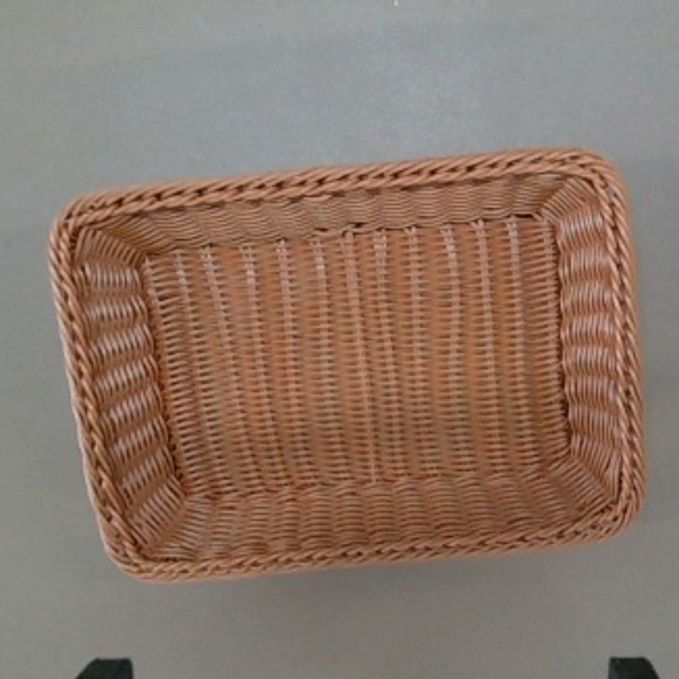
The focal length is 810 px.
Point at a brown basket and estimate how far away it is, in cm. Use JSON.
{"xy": [337, 364], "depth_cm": 53.9}
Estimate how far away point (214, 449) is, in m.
0.547
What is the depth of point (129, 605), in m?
0.569
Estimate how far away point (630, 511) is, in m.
0.499
